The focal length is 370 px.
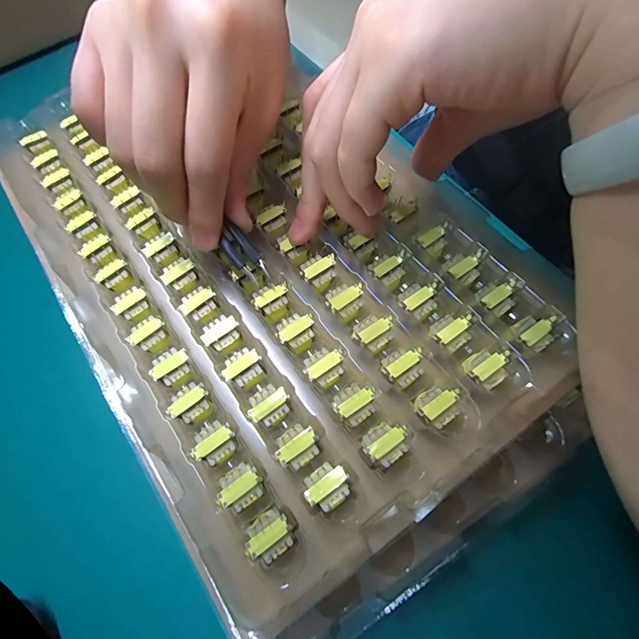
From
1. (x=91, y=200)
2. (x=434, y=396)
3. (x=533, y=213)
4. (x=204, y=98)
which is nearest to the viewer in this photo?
(x=204, y=98)

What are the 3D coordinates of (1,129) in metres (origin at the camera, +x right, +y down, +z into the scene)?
(-0.220, -0.130, 0.247)

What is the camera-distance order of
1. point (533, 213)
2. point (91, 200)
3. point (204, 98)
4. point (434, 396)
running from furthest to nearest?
point (533, 213) > point (91, 200) > point (434, 396) > point (204, 98)

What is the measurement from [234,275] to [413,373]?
10.6 centimetres

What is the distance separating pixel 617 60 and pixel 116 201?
0.23 m

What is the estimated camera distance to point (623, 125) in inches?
4.25

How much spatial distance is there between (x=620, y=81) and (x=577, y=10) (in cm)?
2.2

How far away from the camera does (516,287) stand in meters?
0.19

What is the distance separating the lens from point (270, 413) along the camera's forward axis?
16.7 cm

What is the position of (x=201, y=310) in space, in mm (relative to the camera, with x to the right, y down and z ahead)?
(-64, -4, 193)

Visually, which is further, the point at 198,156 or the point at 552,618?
the point at 552,618

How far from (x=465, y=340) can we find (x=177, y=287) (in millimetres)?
153

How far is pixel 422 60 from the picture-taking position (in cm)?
12.0

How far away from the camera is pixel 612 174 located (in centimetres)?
11.3

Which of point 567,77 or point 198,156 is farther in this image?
point 198,156

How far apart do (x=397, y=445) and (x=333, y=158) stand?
0.412 ft

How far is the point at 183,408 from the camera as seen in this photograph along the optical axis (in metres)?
0.17

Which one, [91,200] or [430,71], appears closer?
[430,71]

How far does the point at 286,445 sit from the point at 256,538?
0.127ft

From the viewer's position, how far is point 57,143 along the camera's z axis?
25.0 centimetres

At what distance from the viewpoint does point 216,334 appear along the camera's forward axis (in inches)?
7.23

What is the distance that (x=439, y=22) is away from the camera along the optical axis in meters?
0.12

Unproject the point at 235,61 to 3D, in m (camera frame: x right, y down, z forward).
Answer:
(-0.032, -0.095, 0.142)
